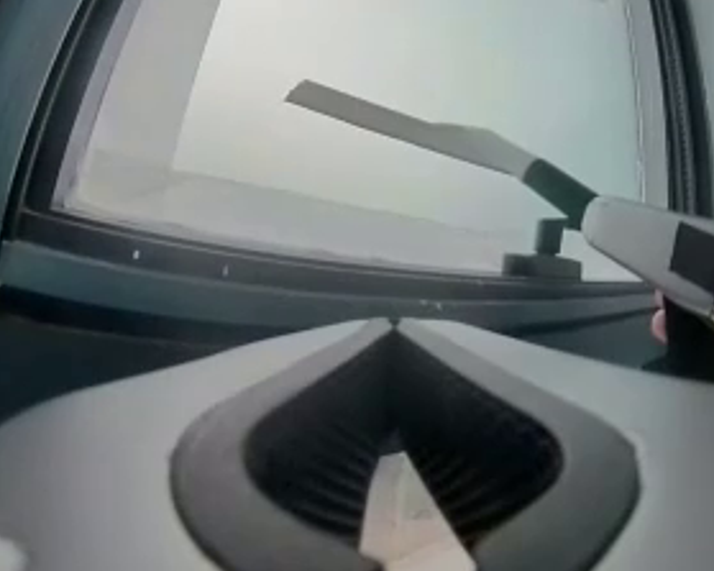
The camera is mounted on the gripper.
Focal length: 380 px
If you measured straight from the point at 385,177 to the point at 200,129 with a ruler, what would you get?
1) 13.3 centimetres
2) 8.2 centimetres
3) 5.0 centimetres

1) 13.3 centimetres

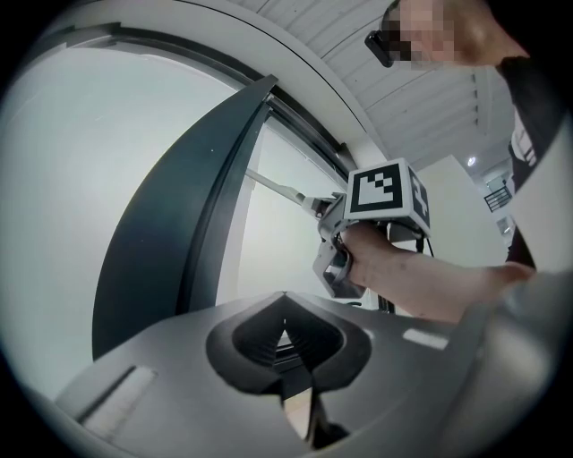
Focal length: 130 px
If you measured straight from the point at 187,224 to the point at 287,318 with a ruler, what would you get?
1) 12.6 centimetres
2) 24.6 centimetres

1) 12.6 centimetres

